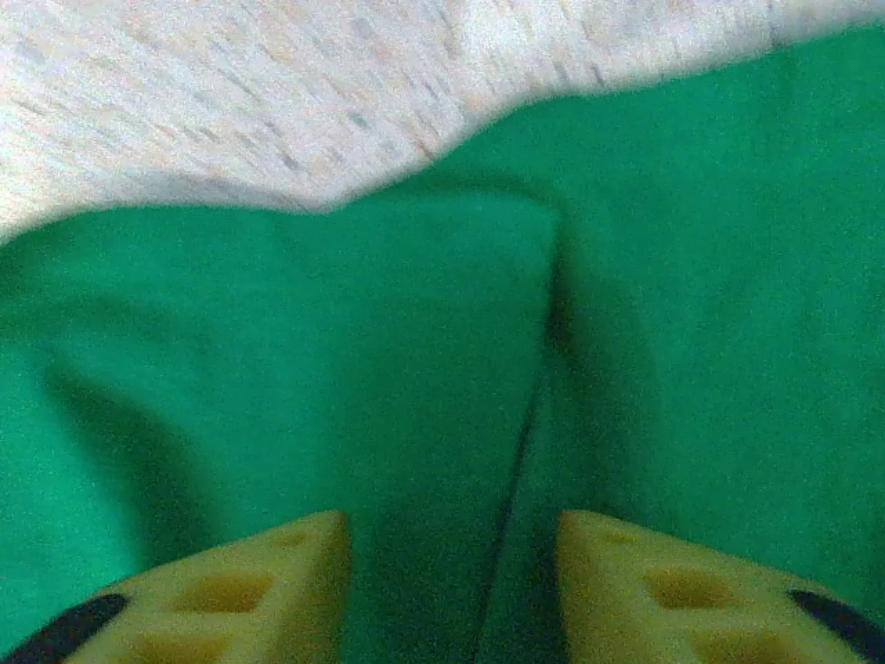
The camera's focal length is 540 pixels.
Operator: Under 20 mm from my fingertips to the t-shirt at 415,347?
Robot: No
